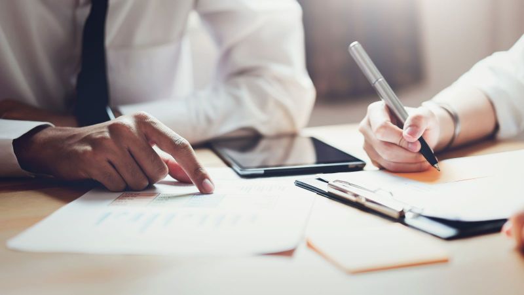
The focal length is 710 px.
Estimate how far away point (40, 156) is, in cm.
75.3
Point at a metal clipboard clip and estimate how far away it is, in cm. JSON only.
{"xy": [372, 198], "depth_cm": 62.2}
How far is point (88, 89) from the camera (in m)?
0.929
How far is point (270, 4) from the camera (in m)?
1.074
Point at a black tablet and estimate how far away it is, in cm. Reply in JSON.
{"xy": [283, 156], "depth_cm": 83.1}
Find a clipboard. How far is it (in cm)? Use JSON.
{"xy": [397, 209], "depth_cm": 59.7}
